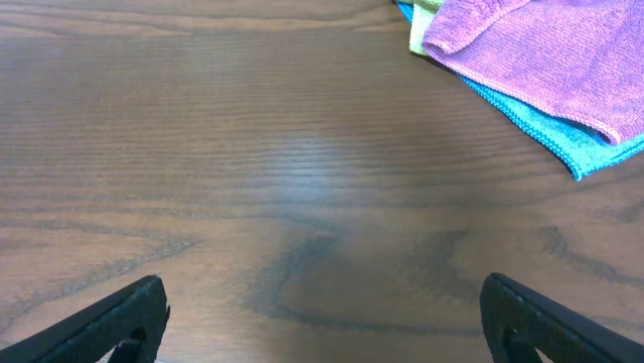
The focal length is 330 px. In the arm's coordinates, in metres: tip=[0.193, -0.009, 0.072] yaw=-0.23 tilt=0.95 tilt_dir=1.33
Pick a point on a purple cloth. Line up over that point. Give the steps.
Purple cloth: pixel (543, 55)
Going straight down, the gripper lands at: (317, 328)
Gap right in the picture ~ 0.149 m
Gap up in the picture ~ 0.162 m
Picture right, in the arm's axes = (cos(yaw), sin(yaw)) = (cos(-0.23), sin(-0.23)) = (0.974, -0.228)
Picture up, in the arm's axes = (-sin(yaw), cos(yaw)) = (0.228, 0.974)
Move = gap right * picture right + gap up * picture up = 0.149 * (0.974, -0.228) + 0.162 * (0.228, 0.974) = (0.182, 0.124) m
Goal = tip + move = (0.193, -0.009) + (0.182, 0.124) = (0.375, 0.115) m
Distance to move = sqrt(0.182**2 + 0.124**2) = 0.220 m
Already lined up (within 0.02 m)? 0.220 >= 0.02, so no
